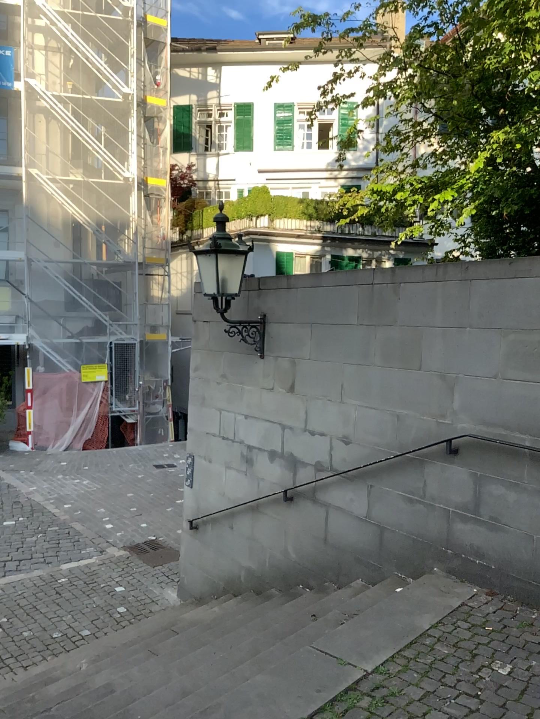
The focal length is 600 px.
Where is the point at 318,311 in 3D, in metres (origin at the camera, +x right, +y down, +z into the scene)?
(0.40, -0.32, 4.90)

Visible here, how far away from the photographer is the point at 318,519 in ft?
15.6

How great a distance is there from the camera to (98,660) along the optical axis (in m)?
4.35

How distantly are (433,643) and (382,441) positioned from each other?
154cm

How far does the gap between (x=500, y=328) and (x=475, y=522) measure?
121 centimetres

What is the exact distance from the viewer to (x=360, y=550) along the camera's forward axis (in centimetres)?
445

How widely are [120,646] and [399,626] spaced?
214 cm

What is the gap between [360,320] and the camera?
4578mm

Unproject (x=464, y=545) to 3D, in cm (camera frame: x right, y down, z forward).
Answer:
(123, 122, 379)

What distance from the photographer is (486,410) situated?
3.71 metres

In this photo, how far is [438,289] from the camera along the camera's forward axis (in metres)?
4.02

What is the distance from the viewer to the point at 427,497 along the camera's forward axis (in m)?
4.03

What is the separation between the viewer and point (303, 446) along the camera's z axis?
4996mm

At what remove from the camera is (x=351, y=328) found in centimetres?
464

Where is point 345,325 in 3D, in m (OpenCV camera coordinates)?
(0.60, -0.20, 4.69)

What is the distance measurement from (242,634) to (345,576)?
1181mm
